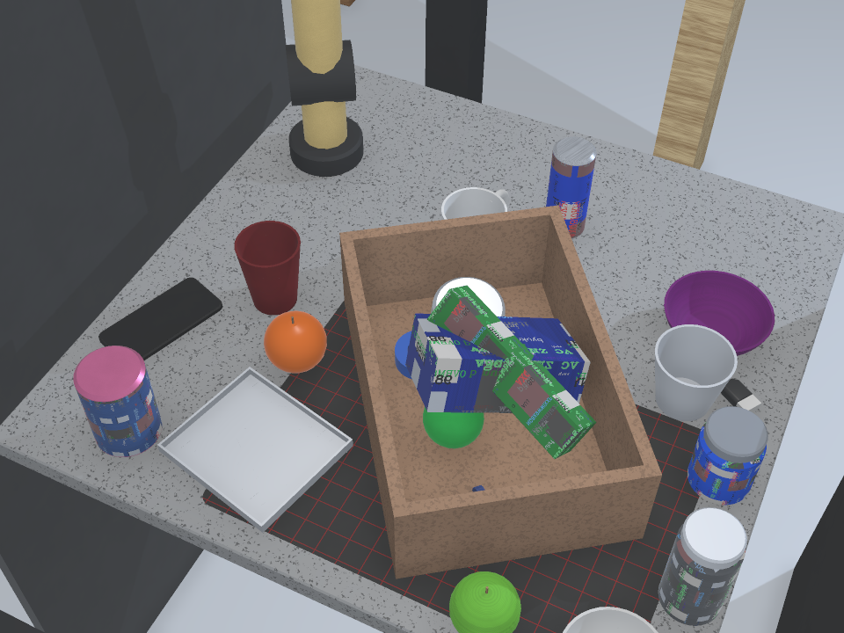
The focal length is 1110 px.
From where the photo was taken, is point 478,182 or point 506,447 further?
point 478,182

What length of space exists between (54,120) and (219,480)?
463mm

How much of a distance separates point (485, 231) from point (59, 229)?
52.4cm

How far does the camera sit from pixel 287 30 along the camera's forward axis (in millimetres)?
3210

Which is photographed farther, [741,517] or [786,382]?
[786,382]

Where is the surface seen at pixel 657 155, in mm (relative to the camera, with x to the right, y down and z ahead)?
(567, -389, 2669)

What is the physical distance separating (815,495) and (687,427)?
108.9 cm

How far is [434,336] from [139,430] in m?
0.333

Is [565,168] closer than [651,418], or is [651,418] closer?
[651,418]

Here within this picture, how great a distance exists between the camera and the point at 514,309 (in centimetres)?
135.3

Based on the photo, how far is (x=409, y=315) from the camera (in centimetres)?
134.6

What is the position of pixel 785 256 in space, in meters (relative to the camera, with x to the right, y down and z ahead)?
(0.465, -0.077, 1.418)

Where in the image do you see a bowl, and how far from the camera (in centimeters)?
[722,308], 135.1 centimeters

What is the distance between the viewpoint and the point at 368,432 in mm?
1230

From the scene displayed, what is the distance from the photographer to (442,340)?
1.149 meters

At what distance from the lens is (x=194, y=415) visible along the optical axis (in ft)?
4.050

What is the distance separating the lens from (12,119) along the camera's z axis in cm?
121.7

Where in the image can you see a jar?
(728,455)

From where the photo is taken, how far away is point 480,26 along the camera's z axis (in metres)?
2.347
